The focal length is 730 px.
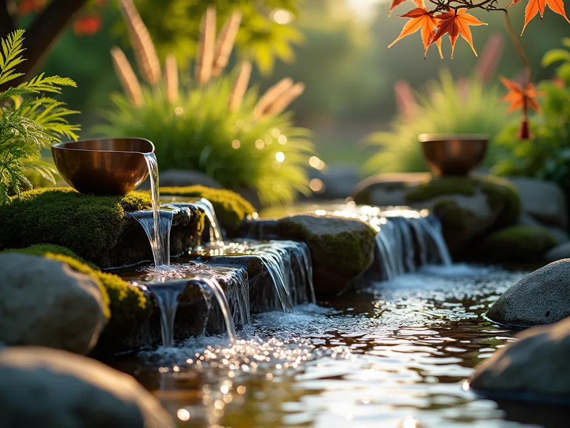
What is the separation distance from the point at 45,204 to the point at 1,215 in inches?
11.6

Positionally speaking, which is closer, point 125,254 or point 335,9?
point 125,254

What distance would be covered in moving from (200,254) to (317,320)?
1.05 meters

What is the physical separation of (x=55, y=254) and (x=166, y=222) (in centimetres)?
115

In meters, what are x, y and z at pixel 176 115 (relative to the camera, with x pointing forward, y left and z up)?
(9.18, 1.37, 1.24)

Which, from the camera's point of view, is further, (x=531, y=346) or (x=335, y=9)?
(x=335, y=9)

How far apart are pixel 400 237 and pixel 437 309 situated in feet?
6.56

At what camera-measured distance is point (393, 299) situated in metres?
5.99

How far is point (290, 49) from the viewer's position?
29.5 metres

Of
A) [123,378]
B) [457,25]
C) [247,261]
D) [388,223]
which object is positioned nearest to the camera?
[123,378]

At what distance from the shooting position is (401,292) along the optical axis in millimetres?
6305

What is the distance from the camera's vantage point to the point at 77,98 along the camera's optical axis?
82.2 ft

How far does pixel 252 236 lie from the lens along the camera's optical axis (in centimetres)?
666

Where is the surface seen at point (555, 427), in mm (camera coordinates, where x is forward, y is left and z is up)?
(3043, -1129, -892)

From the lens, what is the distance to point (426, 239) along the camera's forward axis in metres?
7.84

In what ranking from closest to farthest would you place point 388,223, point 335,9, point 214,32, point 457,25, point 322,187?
point 457,25, point 388,223, point 214,32, point 322,187, point 335,9

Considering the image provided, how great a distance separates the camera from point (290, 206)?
10.9 meters

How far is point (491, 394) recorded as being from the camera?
3445 mm

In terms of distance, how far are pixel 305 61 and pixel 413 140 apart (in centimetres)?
1936

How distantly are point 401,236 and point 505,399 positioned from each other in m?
4.17

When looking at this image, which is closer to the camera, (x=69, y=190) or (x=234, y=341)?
(x=234, y=341)

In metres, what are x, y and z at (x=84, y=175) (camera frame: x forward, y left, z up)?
(5.22, 1.44, 0.27)

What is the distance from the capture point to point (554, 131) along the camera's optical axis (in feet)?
34.0
